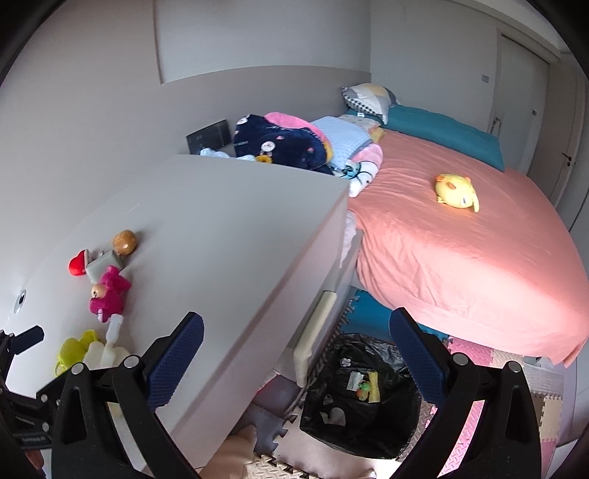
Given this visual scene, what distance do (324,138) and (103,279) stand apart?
26.04 inches

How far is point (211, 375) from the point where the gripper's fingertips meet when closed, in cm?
10.5

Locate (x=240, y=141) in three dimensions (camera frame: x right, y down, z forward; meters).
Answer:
(-0.174, -0.337, 0.639)

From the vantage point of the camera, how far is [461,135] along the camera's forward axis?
125.5 cm

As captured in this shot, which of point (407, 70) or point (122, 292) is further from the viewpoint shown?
point (407, 70)

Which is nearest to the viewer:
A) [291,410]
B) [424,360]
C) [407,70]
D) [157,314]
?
[424,360]

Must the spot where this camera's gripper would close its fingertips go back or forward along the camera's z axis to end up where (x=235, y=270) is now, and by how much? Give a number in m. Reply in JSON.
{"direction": "forward", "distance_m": 0.110}

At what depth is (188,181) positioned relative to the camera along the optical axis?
0.40m

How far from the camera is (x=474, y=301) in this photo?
0.65 metres

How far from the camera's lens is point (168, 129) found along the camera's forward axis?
485mm

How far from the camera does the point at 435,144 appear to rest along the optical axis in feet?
4.49

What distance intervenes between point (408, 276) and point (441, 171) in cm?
72.3

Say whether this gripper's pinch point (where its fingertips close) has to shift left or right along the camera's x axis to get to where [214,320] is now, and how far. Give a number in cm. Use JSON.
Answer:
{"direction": "left", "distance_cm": 7.8}

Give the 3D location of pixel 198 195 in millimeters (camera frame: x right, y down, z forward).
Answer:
(-169, -92, 356)

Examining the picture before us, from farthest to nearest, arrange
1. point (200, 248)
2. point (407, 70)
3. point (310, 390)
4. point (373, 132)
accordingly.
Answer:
point (407, 70) → point (373, 132) → point (310, 390) → point (200, 248)

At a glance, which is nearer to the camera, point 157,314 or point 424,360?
point 424,360

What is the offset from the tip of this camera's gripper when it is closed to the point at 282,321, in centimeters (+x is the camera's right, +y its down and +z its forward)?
(-1.8, 5.6, 14.9)

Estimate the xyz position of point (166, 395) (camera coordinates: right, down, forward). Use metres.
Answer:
(-0.051, 0.057, 0.064)

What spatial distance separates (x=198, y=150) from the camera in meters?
0.60

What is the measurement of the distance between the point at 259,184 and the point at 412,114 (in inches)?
67.78

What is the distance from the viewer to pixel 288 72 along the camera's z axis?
0.82m

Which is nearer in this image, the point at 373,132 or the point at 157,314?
the point at 157,314

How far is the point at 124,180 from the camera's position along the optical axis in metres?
0.43

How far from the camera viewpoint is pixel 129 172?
0.43 meters

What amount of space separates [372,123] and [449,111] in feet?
5.41

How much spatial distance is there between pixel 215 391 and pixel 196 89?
0.72 m

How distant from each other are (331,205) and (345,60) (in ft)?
5.86
